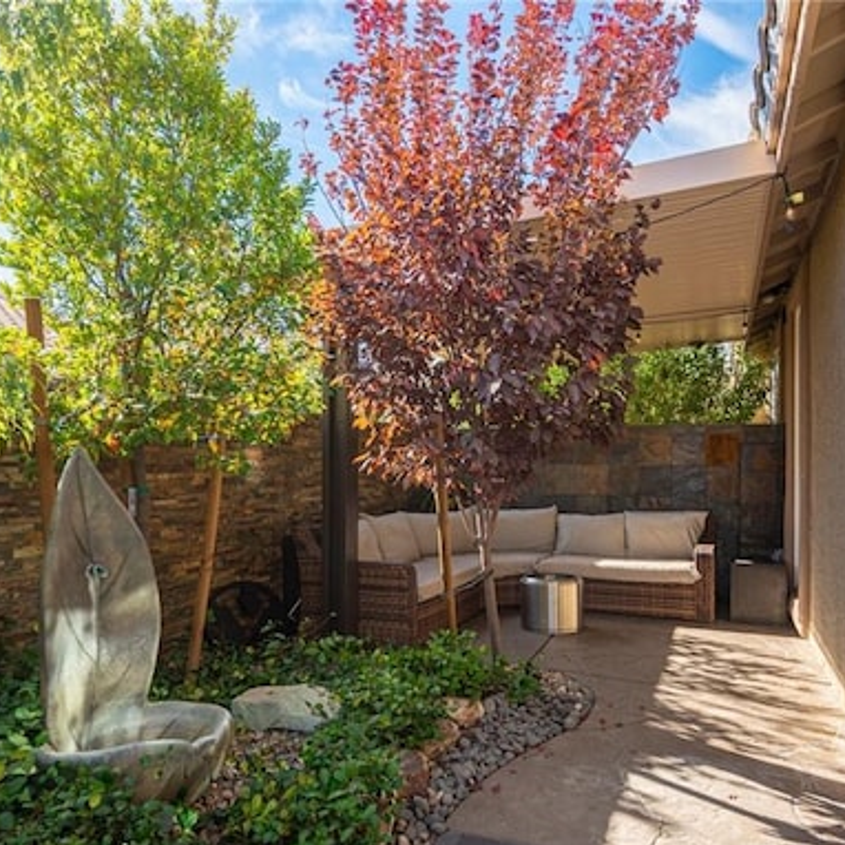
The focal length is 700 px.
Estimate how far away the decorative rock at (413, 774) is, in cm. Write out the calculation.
Endpoints: (411, 751), (411, 797)
Real size ~ 20.9 cm
Apparent size = 797 - 751 = 46 px
Depth = focal length * real size / apparent size = 700 * 20.9 / 46 = 318.0 cm
